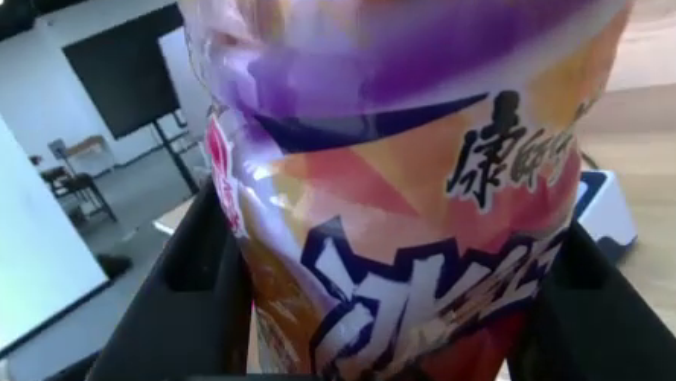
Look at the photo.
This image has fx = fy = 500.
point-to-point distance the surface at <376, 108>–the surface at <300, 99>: 0.9 centimetres
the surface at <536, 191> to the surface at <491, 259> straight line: 1.2 centimetres
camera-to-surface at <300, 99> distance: 6.1 centimetres
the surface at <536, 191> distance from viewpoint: 7.1 centimetres
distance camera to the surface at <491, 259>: 7.4 centimetres
